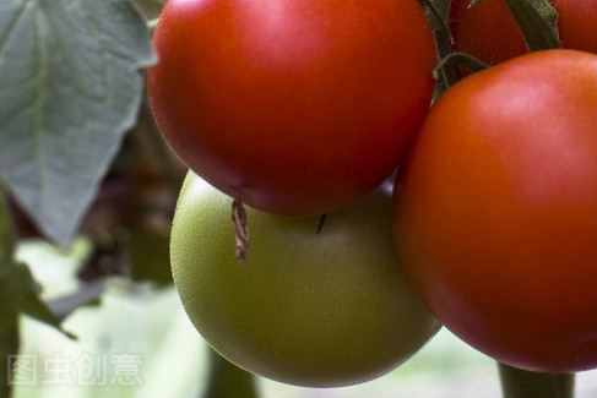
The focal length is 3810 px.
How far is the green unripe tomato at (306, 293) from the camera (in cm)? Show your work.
Edge pixels: (173, 282), (409, 282)
Actual span: about 4.6 cm
Span in pixels = 409 - 173 = 236 px
Depth = focal length * actual span / span in pixels = 3810 * 4.6 / 236 = 74.3 cm
